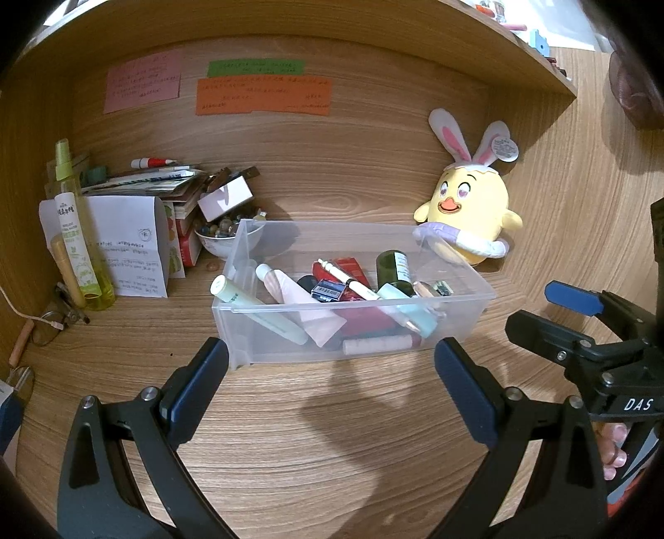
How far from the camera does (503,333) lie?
272 mm

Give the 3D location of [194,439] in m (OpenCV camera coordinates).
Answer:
(-0.105, 0.132, 0.142)

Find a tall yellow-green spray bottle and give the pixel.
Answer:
[74,224]

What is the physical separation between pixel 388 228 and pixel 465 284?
0.128m

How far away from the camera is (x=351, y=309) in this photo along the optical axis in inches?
7.43

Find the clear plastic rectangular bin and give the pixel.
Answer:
[456,314]

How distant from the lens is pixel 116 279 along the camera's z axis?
0.818 ft

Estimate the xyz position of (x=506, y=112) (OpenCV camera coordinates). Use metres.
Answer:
(0.327, -0.292, 0.326)

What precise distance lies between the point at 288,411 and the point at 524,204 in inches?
18.10

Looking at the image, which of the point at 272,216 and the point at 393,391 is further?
the point at 272,216

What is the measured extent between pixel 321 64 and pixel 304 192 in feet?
0.717

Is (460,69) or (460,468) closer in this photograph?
(460,468)

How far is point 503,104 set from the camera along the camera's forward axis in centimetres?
32.5

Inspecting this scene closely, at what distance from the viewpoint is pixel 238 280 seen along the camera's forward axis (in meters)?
0.226

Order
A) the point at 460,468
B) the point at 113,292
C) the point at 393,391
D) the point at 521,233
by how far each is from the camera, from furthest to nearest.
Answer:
the point at 521,233
the point at 113,292
the point at 393,391
the point at 460,468

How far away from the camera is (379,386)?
209mm

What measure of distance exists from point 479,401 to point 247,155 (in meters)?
0.404

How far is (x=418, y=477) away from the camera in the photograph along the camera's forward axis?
0.133 m

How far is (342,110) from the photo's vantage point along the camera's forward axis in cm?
34.8
